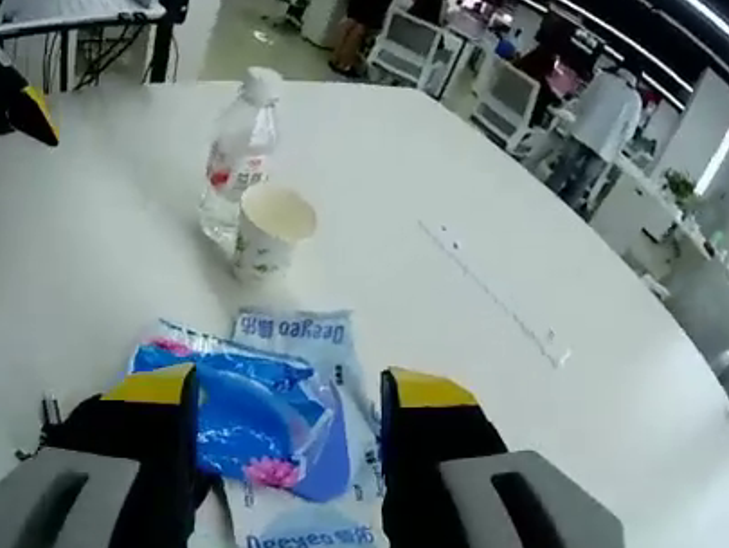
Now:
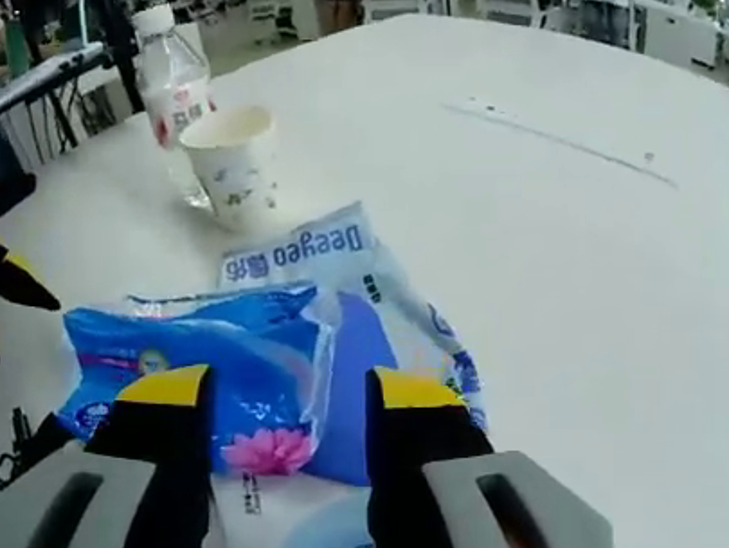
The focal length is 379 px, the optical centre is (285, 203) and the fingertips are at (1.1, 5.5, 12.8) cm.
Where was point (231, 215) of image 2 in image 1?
[251, 275]
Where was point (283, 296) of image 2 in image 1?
[289, 368]
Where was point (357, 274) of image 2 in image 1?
[332, 362]
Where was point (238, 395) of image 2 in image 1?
[253, 430]
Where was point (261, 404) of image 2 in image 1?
[269, 440]
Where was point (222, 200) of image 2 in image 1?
[251, 264]
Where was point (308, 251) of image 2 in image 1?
[306, 333]
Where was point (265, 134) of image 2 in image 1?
[310, 238]
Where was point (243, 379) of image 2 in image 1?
[261, 422]
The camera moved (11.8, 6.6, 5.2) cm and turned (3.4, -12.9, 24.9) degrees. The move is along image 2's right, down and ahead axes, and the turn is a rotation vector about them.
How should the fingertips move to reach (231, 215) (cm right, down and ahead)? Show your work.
In image 1: (251, 275)
Lens distortion: small
Without the rotation = (251, 275) rotated by (-3.4, 12.9, -24.9) degrees = (374, 288)
Disparity in x = 374 - 231 = 143 px
Pixels from centre = 374 - 285 = 89 px
Depth = (focal length × move right - pixels from centre × move ahead) / disparity = (379 × 11.8 - 89 × 5.2) / 143 = (4472.2 - 462.8) / 143 = 4009.4 / 143 = 28.0 cm
Right of the camera = (x - centre x) × depth / focal length = (231 - 285) × 28.0 / 379 = -4.0 cm
Down from the camera = (y - centre y) × depth / focal length = (215 - 203) × 28.0 / 379 = 0.9 cm
From the fingertips = (right, down, depth) - fingertips = (-4.0, 0.9, 28.0) - (1.1, 5.5, 12.8) = (-5.1, -4.6, 15.2) cm
If I closed now, would that point be between the fingertips? no
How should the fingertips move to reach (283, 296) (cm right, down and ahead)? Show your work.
In image 1: (289, 368)
Lens distortion: small
Without the rotation = (289, 368) rotated by (-3.4, 12.9, -24.9) degrees = (456, 366)
Disparity in x = 456 - 283 = 173 px
Pixels from centre = 456 - 285 = 171 px
Depth = (focal length × move right - pixels from centre × move ahead) / disparity = (379 × 11.8 - 171 × 5.2) / 173 = (4472.2 - 889.2) / 173 = 3583 / 173 = 20.7 cm
Right of the camera = (x - centre x) × depth / focal length = (283 - 285) × 20.7 / 379 = -0.1 cm
Down from the camera = (y - centre y) × depth / focal length = (296 - 203) × 20.7 / 379 = 5.1 cm
From the fingertips = (right, down, depth) - fingertips = (-0.1, 5.1, 20.7) - (1.1, 5.5, 12.8) = (-1.2, -0.4, 7.9) cm
If I closed now, would that point be between the fingertips? no
